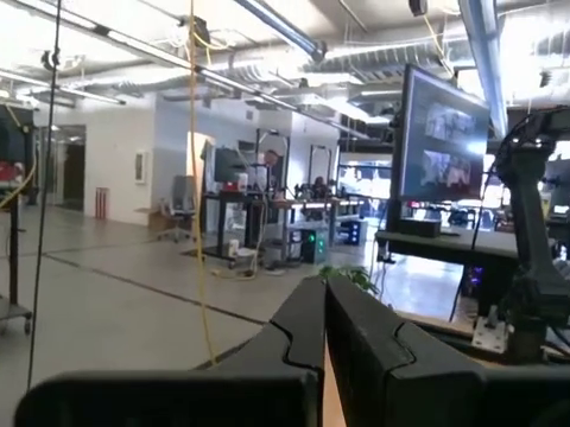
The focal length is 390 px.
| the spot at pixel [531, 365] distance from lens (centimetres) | 63 |
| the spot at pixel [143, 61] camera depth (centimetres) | 523 |
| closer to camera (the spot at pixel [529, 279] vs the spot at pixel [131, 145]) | spot at pixel [529, 279] |
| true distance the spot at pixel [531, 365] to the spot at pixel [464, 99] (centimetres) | 106 |
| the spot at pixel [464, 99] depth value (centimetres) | 141 |
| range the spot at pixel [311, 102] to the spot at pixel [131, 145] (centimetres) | 271 |
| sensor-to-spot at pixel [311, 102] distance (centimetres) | 528 |
